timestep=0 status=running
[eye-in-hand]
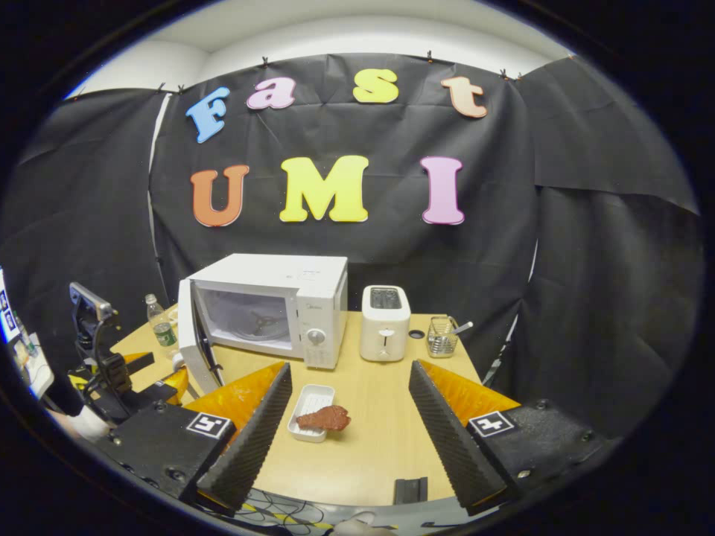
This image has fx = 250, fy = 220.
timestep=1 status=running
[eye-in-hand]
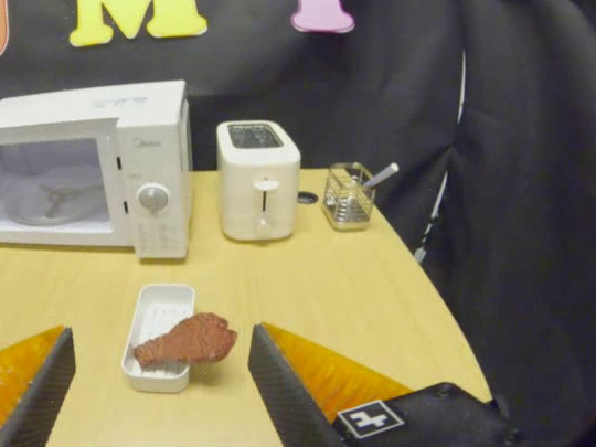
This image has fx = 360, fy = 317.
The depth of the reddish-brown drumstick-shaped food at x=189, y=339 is 31.5 cm.
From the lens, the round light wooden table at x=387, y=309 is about 48.3 cm away.
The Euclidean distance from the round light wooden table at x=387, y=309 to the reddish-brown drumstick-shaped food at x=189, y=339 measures 29.0 cm.
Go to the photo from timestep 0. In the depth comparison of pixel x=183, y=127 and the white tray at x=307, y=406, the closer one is the white tray at x=307, y=406.
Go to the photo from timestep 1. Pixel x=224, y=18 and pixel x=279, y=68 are 20.0 cm apart.
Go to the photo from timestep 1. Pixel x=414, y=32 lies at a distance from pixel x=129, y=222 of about 92.2 cm.
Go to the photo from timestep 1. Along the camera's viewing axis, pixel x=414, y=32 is 81.8 cm out.
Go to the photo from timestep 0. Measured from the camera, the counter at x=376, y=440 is 33.8 cm away.
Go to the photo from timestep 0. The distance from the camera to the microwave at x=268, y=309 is 74.0 cm.
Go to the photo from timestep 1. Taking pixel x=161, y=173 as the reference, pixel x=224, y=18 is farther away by 29.7 cm.
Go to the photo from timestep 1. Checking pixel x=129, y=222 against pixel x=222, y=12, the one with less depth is pixel x=129, y=222.
